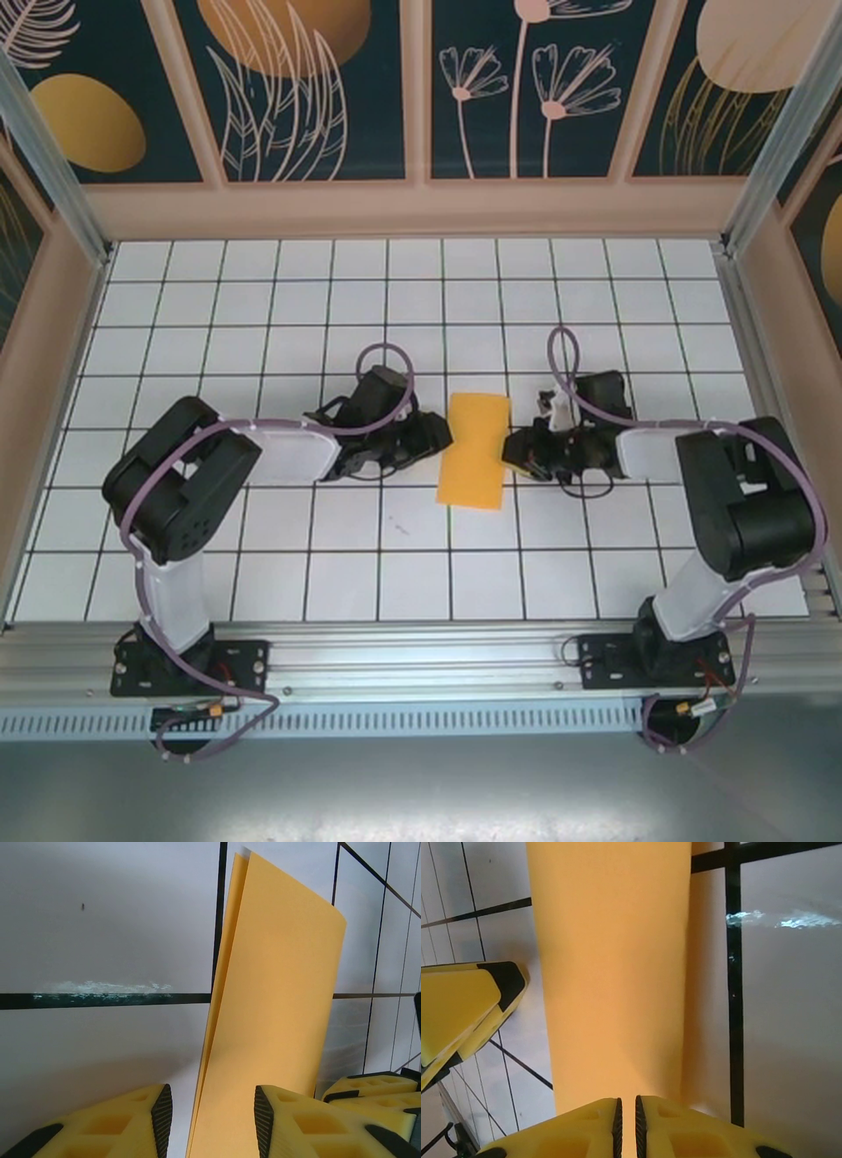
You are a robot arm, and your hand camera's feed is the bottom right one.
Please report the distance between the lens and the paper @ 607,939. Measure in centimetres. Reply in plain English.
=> The paper @ 607,939 is at a depth of 11.0 centimetres.
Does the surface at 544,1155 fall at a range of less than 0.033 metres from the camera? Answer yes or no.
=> no
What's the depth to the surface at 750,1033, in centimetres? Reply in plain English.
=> Measured from the camera, the surface at 750,1033 is 7.8 centimetres away.
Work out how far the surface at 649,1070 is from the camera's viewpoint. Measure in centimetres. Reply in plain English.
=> The surface at 649,1070 sits 10.8 centimetres from the camera.
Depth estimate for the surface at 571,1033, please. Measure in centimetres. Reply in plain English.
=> Along the camera's viewing axis, the surface at 571,1033 is 14.5 centimetres out.
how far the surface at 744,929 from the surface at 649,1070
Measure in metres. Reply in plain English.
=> Measured in 3D, the distance from the surface at 744,929 to the surface at 649,1070 is 0.055 metres.
